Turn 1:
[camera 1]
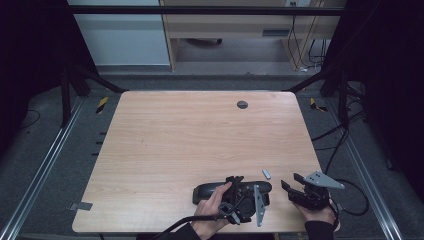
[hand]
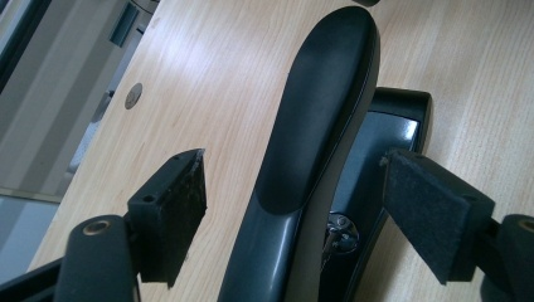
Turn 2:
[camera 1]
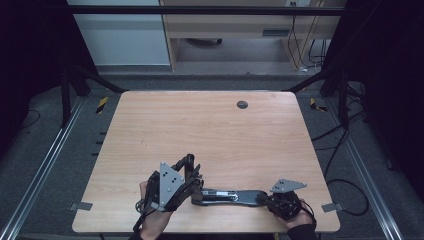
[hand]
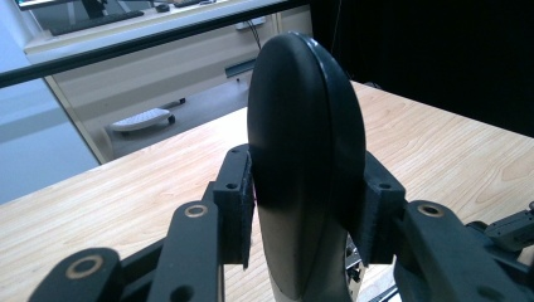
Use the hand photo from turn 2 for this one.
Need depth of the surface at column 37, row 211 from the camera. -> Estimated at 17.5 inches.
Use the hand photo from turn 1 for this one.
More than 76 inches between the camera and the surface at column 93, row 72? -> No
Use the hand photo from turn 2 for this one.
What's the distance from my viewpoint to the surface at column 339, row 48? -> Approximately 55.1 inches.
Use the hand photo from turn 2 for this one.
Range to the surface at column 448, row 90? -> About 47.4 inches.
